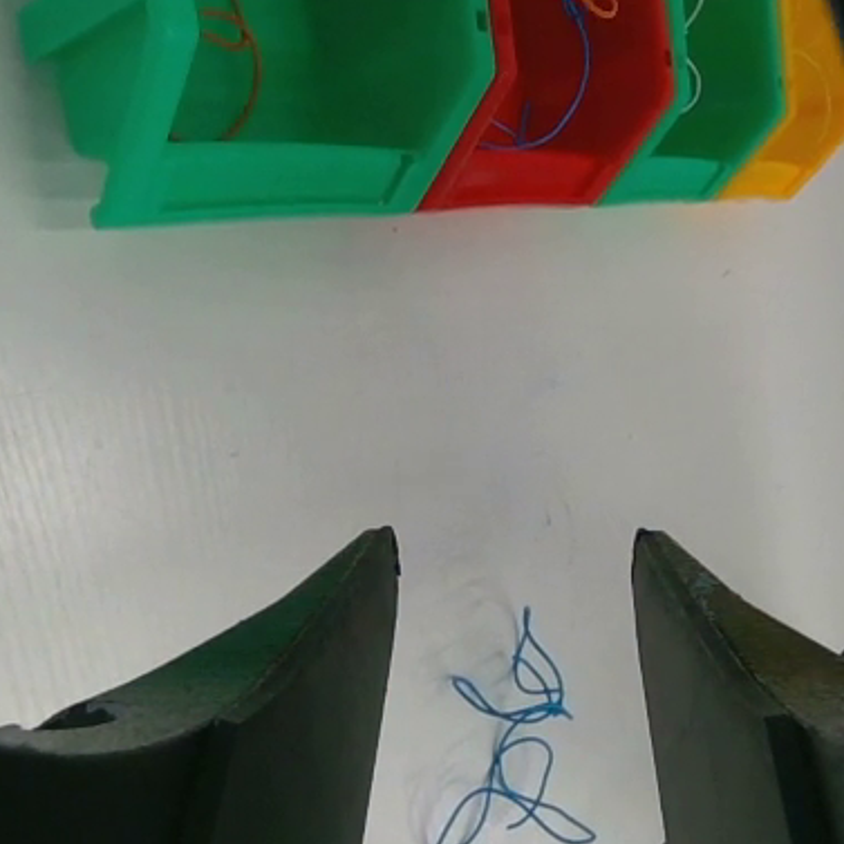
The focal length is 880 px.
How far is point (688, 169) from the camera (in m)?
0.457
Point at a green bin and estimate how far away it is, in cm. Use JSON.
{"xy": [366, 16], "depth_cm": 30.8}
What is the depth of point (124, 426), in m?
0.277
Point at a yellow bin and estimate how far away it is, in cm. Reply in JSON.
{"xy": [818, 124], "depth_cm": 56.8}
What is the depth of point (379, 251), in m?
0.357
